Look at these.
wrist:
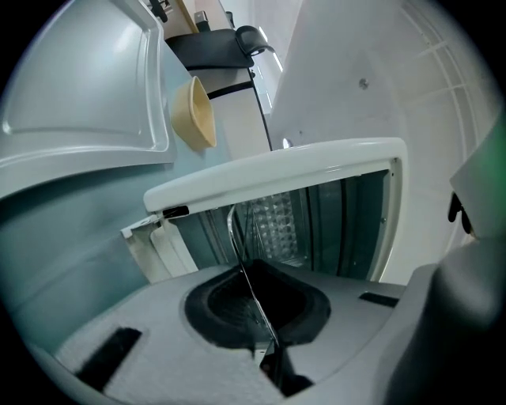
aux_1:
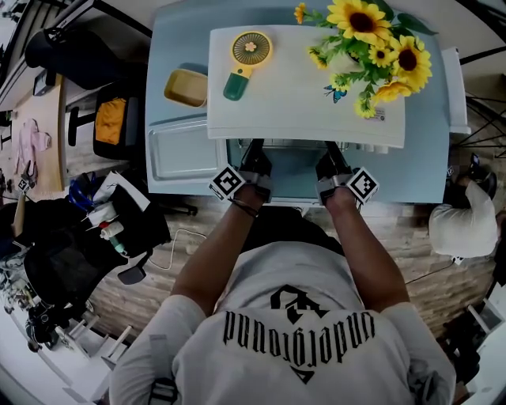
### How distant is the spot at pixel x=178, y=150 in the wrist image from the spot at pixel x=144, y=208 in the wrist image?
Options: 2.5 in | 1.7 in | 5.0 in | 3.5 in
5.0 in

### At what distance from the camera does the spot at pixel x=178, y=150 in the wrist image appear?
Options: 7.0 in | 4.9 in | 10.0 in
7.0 in

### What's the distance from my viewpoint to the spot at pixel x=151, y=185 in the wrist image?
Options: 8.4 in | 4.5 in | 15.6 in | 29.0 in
4.5 in

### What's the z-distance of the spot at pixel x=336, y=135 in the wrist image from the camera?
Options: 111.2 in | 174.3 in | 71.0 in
111.2 in

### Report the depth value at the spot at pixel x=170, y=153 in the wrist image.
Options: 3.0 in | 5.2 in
5.2 in

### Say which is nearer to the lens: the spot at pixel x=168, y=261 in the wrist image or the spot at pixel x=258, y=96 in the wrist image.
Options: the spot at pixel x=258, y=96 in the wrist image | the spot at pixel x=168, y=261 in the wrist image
the spot at pixel x=168, y=261 in the wrist image

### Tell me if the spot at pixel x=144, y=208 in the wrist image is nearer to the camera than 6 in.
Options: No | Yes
Yes

